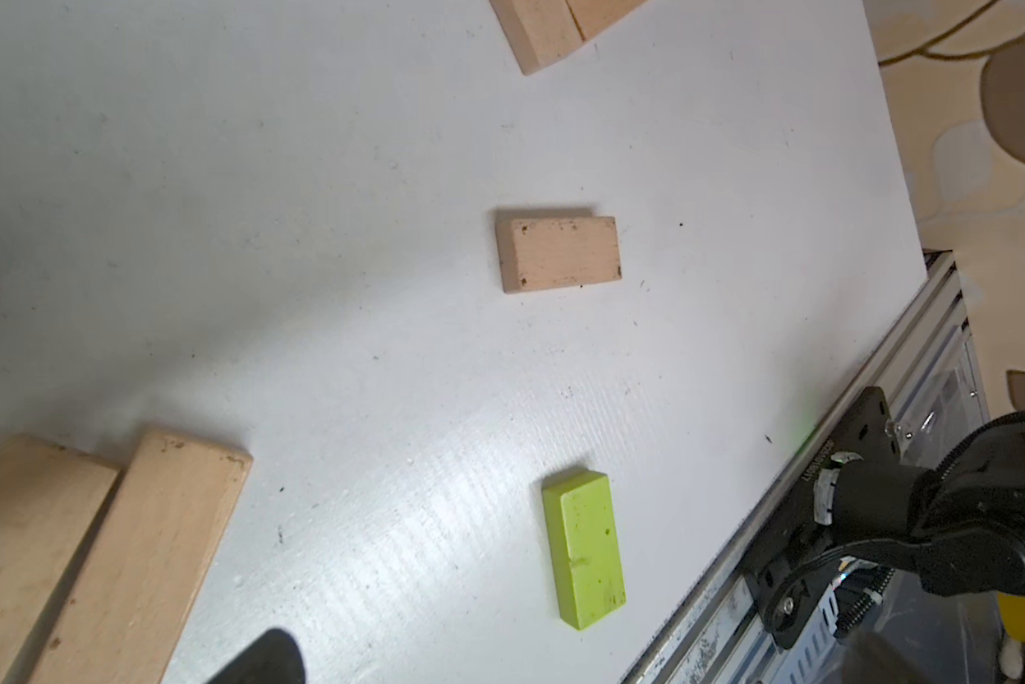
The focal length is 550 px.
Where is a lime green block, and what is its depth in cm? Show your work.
Pixel: (578, 505)
Opposite edges: (573, 476), (595, 621)
Size in pixels = √((595 - 573)² + (621 - 476)²) = 147 px
Real size ≈ 6.3 cm
Depth = focal length × real size / size in pixels = 550 × 6.3 / 147 = 23.6 cm
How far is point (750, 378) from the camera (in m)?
0.34
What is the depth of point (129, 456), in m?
0.16
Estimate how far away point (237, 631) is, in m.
0.18
